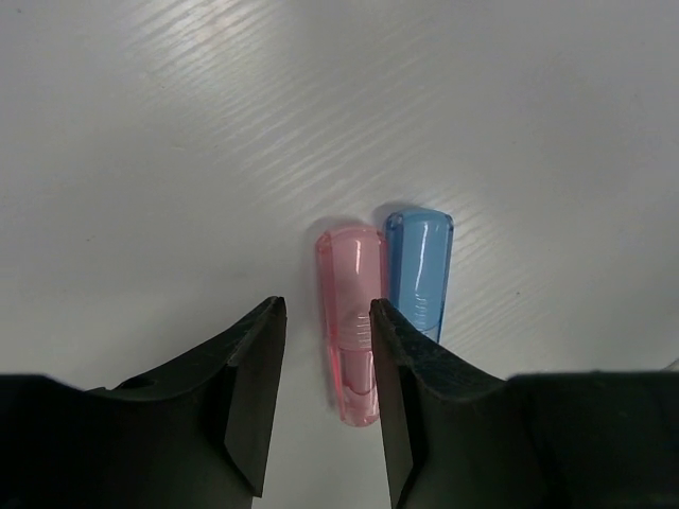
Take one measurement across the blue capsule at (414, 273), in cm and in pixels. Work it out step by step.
Actual span: about 2.5 cm
Edges: (388, 270), (448, 277)
Span in pixels = sqrt((448 - 388)^2 + (277 - 270)^2) = 60 px
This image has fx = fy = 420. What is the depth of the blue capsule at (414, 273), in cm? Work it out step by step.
Distance from the camera = focal length * actual span / span in pixels = 420 * 2.5 / 60 = 17.5 cm
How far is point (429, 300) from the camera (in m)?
0.169
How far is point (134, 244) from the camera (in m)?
0.148
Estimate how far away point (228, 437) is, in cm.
7.9
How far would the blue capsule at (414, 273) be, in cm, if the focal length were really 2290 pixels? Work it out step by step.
Distance from the camera = focal length * actual span / span in pixels = 2290 * 2.5 / 60 = 95.4 cm
